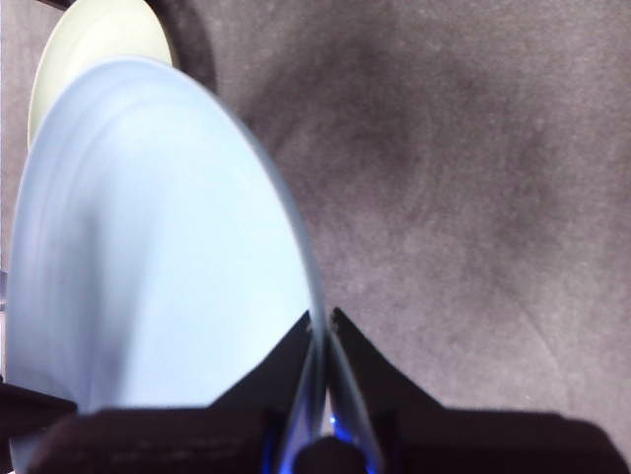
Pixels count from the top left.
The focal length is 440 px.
Please determine how far apart the spot at pixel (520, 108) and the blue plate at (163, 227) are. Reply in plain English. Close to 0.167 metres.
Given the blue plate at (163, 227) and the spot at pixel (448, 204), return the one farther from the camera. Reply in plain English. It's the spot at pixel (448, 204).
Depth reading at the spot at pixel (472, 386)? Reply in plain English. 0.215 metres or so.
From where the camera stands, is the spot at pixel (520, 108) or the spot at pixel (377, 405) closer? Reply in plain English. It looks like the spot at pixel (377, 405) is nearer.
Need the closer of the spot at pixel (212, 168) and the spot at pixel (337, 231) to the camera. Reply in plain English. That's the spot at pixel (212, 168).
What's the distance between the spot at pixel (472, 386) and the spot at pixel (377, 405)? Reply in plain English. Straight line: 0.155 metres.
